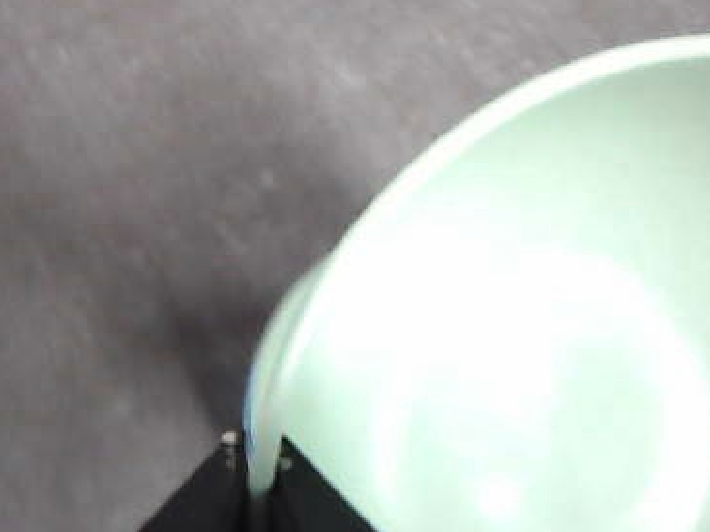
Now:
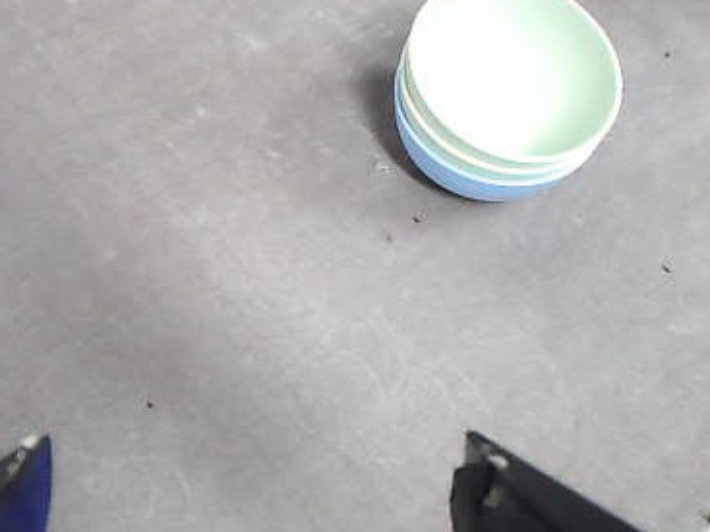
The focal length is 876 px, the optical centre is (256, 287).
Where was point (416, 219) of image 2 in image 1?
hidden
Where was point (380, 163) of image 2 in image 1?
hidden
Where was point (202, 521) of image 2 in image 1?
out of view
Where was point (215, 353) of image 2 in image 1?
out of view
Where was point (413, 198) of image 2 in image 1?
hidden
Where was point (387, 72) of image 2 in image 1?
hidden
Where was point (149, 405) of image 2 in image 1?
out of view
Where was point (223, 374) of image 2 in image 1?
out of view
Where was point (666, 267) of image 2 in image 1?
out of view
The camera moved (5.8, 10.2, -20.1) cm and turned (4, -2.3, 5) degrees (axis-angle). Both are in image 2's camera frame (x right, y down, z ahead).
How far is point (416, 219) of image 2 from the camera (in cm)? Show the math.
Match in image 1: hidden, so can't triangulate
Depth by eye ≈ 59.6 cm
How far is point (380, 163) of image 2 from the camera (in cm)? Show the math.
Match in image 1: hidden, so can't triangulate
Depth by eye ≈ 61.5 cm
